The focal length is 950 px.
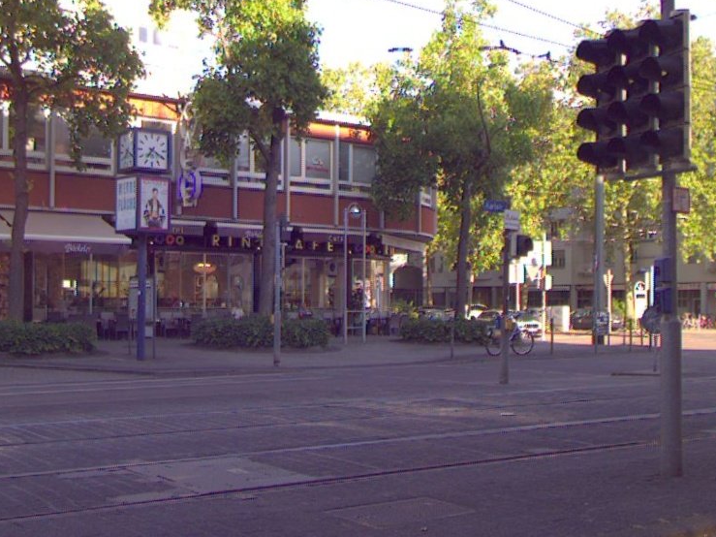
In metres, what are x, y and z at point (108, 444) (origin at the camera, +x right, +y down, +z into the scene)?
(-2.27, 1.53, 8.42)

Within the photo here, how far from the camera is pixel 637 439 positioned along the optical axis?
373 inches

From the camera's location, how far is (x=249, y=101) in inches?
1106

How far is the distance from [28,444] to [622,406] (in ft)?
24.7

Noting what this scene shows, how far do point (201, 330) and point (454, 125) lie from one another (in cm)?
1145

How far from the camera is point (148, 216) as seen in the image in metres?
22.5

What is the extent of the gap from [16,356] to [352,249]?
65.0 ft

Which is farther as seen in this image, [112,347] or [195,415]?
[112,347]

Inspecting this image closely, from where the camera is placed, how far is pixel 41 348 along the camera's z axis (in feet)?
74.5

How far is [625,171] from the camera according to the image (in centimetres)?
804

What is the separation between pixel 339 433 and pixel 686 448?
316 cm

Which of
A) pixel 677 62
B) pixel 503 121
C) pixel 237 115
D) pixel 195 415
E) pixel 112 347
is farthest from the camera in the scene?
pixel 503 121

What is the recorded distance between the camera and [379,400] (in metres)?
12.5

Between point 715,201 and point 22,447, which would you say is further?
point 715,201

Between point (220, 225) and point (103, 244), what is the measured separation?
597 centimetres

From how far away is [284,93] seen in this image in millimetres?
28160

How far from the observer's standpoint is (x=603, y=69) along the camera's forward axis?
7836mm

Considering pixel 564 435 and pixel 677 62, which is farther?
pixel 564 435

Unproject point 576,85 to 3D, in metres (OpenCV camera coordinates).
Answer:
(1.75, -1.42, 8.04)

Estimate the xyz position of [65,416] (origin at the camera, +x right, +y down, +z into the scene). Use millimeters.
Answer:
(-3226, 1557, 10168)

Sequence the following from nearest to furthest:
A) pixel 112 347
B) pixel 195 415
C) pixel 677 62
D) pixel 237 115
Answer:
pixel 677 62
pixel 195 415
pixel 112 347
pixel 237 115

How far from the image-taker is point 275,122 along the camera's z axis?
3444 centimetres

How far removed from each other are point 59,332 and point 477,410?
1458cm
